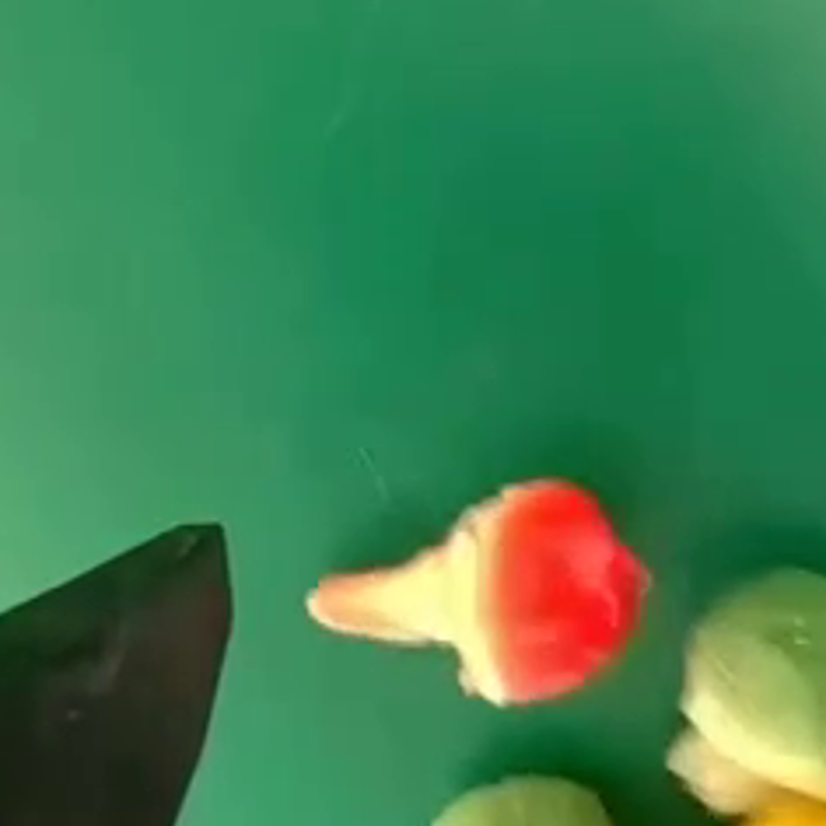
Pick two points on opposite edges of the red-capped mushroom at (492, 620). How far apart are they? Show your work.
Physical size ≈ 2.1 cm
Opposite edges: (449, 532), (533, 702)
Size in pixels = sqrt((533 - 449)^2 + (702 - 532)^2) = 190 px
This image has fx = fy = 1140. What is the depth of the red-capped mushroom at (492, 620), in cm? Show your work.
Distance = focal length * physical size / size in pixels = 1140 * 2.1 / 190 = 12.6 cm
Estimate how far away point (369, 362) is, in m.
0.142
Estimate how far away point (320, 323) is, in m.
0.142
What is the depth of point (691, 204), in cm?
13.2
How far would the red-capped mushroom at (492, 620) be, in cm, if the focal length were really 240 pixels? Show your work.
Distance = focal length * physical size / size in pixels = 240 * 2.1 / 190 = 2.7 cm
